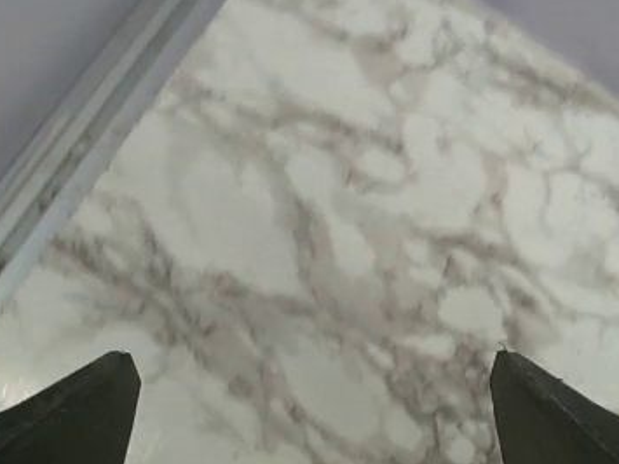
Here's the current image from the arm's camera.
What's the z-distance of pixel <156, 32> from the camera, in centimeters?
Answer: 49.3 centimeters
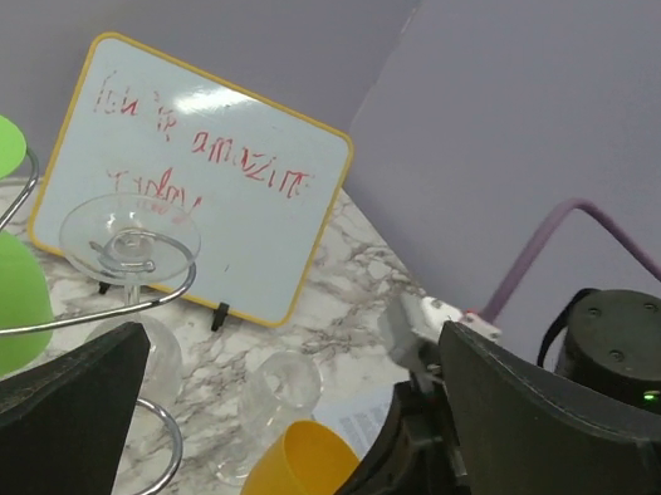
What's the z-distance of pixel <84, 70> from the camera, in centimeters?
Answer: 59.2 centimeters
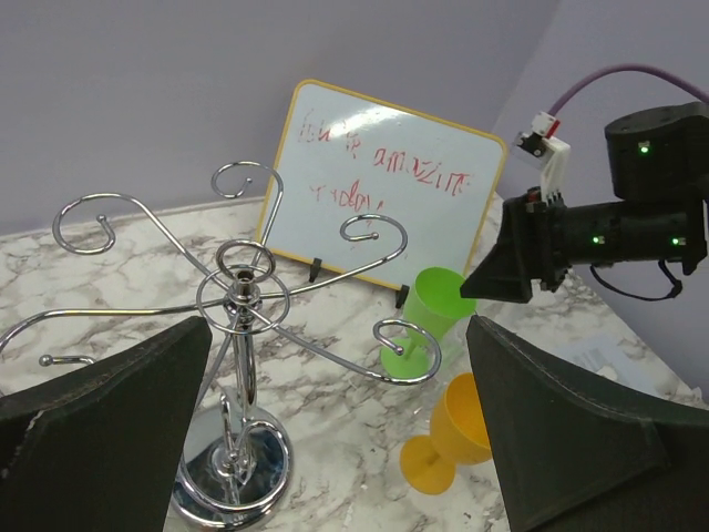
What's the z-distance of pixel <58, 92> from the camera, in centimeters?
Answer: 54.6 centimeters
